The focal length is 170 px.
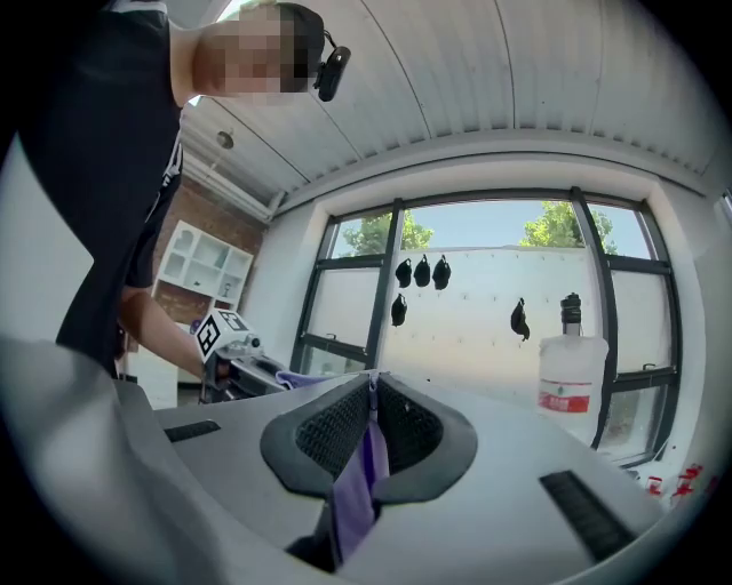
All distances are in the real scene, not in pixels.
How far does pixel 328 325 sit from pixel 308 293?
1.505 ft

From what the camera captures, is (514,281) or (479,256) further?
(479,256)

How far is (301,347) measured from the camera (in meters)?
1.737

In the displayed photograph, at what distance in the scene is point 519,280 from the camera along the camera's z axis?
1011 millimetres

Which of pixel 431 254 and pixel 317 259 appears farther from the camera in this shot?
pixel 317 259

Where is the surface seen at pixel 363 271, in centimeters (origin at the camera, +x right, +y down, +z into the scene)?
(-11.7, -19.6, 164.8)

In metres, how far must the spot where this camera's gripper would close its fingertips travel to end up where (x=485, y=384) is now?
1.239

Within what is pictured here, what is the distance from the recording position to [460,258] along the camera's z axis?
126.6 centimetres

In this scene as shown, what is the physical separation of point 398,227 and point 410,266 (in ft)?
1.339

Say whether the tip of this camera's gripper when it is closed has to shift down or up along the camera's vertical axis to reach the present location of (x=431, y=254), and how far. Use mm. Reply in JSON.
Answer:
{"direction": "up", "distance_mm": 367}

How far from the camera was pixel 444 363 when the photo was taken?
110.9 centimetres

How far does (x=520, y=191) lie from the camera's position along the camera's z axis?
1.105m

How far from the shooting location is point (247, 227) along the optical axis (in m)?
2.127

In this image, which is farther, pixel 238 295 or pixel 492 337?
pixel 238 295

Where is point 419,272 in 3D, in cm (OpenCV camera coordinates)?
(35.8, -15.7, 138.4)

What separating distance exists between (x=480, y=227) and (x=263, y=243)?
2.796 metres

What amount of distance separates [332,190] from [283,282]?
1.178 metres

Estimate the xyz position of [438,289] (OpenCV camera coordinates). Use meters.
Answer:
(0.483, -0.016, 1.277)

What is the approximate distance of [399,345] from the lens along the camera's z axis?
129.6 cm

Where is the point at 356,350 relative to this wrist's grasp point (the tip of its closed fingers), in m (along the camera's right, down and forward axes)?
(-0.150, 0.430, 1.270)

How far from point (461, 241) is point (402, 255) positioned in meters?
0.521

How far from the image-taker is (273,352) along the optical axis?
1495mm

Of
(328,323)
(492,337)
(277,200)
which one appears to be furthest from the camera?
(277,200)

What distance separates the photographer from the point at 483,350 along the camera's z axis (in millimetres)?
1015

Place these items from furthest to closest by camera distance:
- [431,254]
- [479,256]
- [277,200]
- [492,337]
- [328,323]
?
[277,200], [328,323], [431,254], [479,256], [492,337]

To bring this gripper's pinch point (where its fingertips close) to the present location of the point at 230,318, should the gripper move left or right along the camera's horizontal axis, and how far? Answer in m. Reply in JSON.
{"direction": "left", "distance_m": 0.244}

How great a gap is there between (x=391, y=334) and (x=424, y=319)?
0.289m
